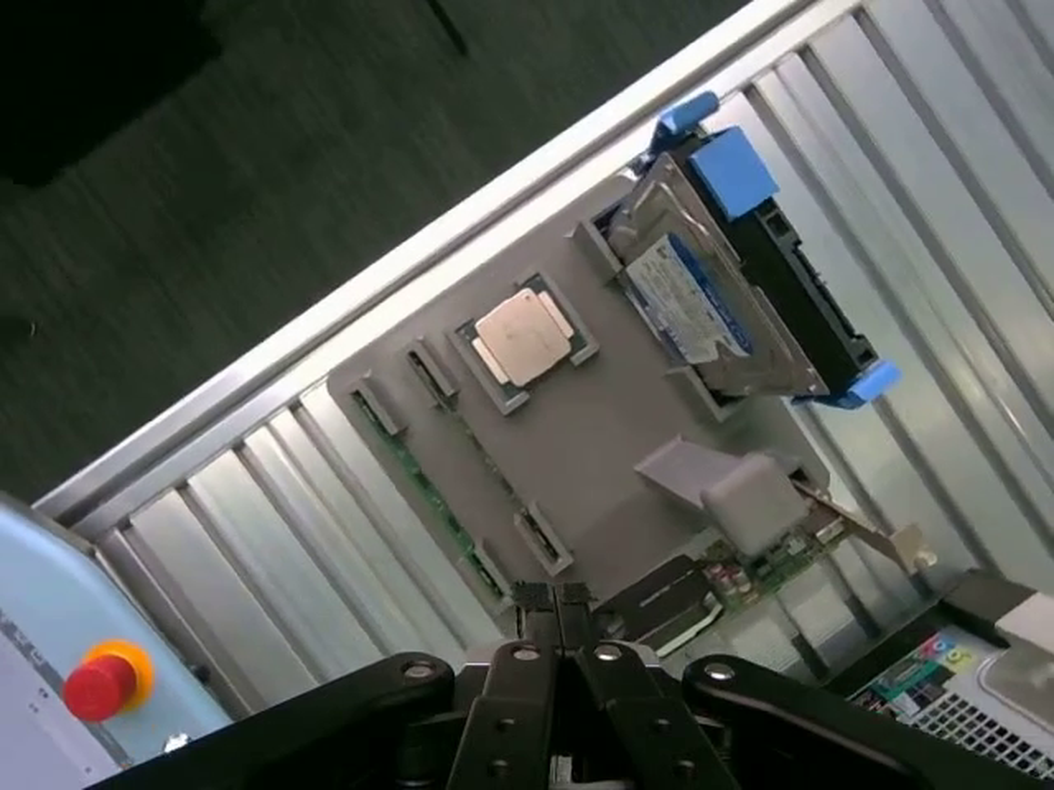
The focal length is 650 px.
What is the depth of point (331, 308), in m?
0.368
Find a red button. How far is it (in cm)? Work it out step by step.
Pixel: (101, 687)
Endpoints: (87, 661), (114, 714)
Size in the image = sqrt((114 - 87)^2 + (714 - 661)^2) = 59 px
Real size ≈ 2.8 cm
Depth = focal length * real size / size in the image = 650 * 2.8 / 59 = 30.8 cm
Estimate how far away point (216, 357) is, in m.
1.185
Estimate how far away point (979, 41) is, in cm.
37.7
